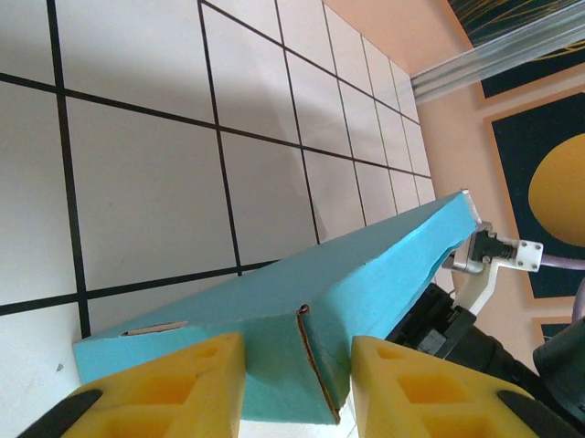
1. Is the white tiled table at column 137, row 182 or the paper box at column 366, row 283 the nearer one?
the paper box
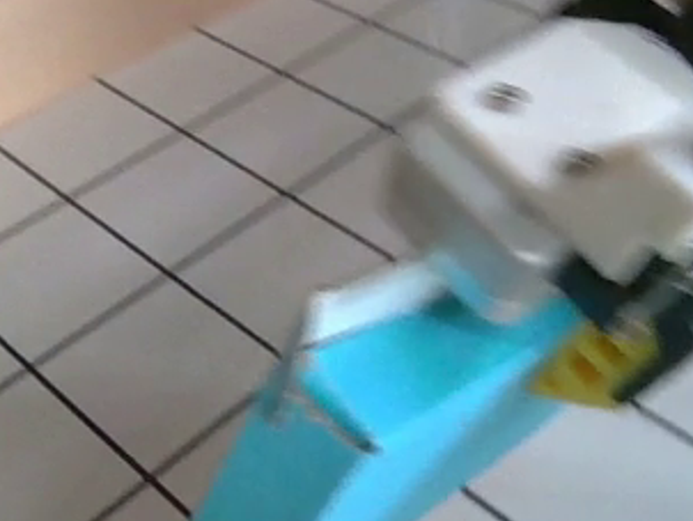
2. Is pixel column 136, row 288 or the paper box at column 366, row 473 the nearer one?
the paper box at column 366, row 473
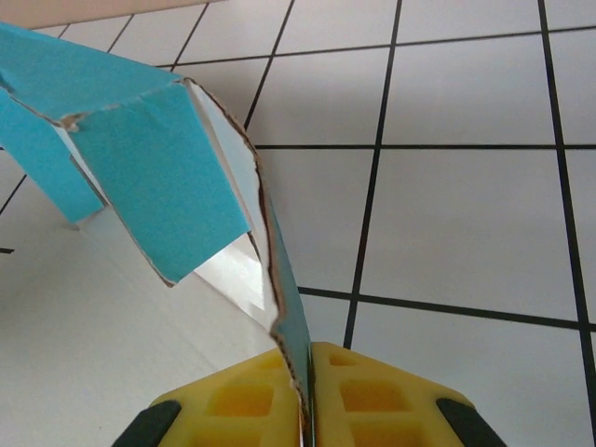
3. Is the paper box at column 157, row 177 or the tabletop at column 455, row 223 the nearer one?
the paper box
